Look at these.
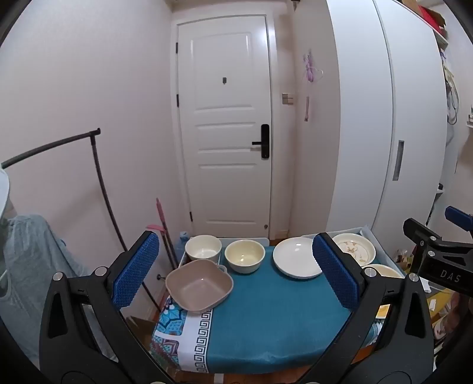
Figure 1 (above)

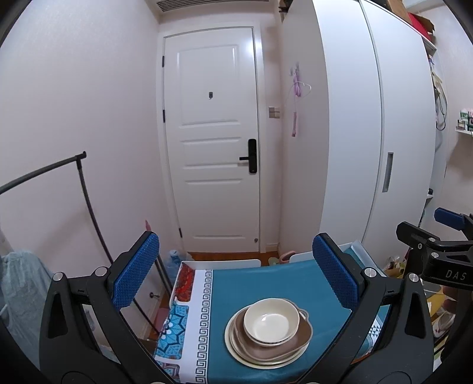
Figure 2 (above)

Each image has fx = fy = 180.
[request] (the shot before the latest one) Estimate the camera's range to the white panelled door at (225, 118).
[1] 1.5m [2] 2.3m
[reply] 1
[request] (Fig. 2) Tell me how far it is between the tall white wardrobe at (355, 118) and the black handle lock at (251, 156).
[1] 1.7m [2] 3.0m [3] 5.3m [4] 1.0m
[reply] 4
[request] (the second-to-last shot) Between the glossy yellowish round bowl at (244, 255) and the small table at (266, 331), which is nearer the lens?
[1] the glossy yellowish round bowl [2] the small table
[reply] 2
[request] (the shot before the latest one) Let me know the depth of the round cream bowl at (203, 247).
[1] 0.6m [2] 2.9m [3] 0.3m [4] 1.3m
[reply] 1
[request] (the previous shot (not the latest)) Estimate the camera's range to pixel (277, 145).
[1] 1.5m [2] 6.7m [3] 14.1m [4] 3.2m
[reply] 1
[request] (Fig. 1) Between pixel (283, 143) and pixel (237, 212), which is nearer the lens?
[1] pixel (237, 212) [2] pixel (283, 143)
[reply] 2
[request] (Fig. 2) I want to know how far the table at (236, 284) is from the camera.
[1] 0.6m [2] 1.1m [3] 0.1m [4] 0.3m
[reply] 1
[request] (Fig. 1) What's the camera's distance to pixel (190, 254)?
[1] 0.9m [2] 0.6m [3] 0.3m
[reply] 2
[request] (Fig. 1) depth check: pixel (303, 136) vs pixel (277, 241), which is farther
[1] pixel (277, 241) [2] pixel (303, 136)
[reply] 1
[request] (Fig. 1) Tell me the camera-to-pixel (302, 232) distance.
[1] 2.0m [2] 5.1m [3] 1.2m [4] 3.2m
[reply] 3
